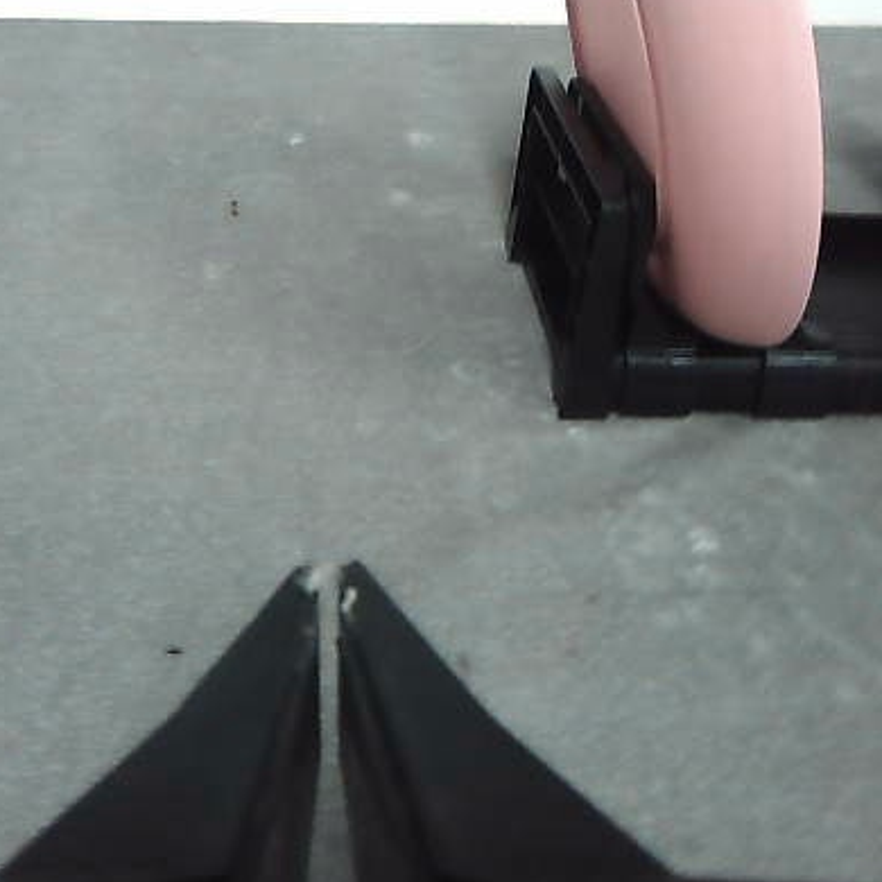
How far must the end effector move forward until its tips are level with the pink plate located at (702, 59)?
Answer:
161 mm
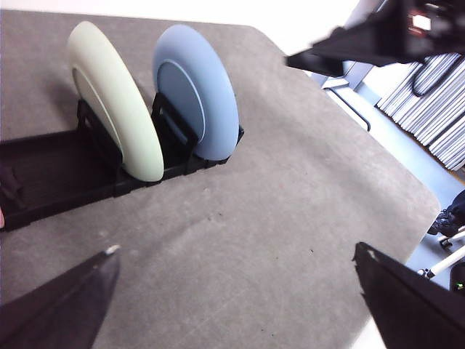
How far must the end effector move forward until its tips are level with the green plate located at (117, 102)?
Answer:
223 mm
